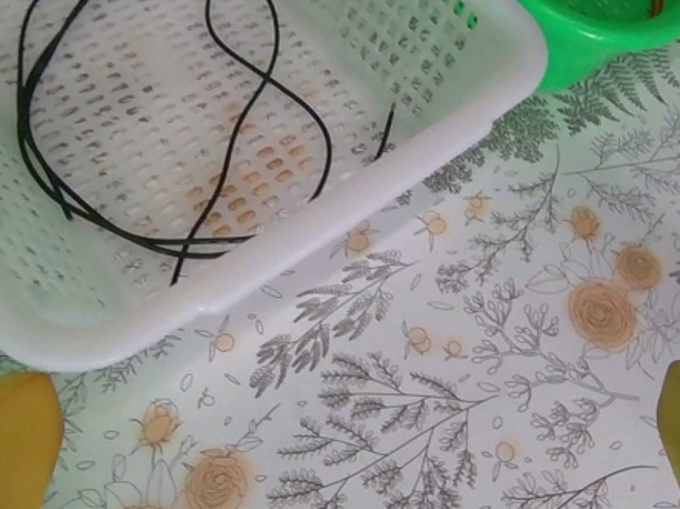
Is the white basket at (465,9) less than 0.6 metres away from the gripper tips or not? Answer yes or no.
yes
